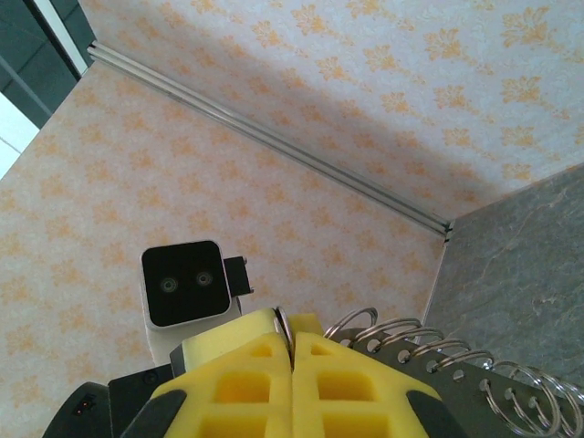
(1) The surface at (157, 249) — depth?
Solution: Approx. 18.4 cm.
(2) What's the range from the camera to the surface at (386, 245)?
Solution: Approx. 87.3 cm.
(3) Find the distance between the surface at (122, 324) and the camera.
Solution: Approx. 71.9 cm.
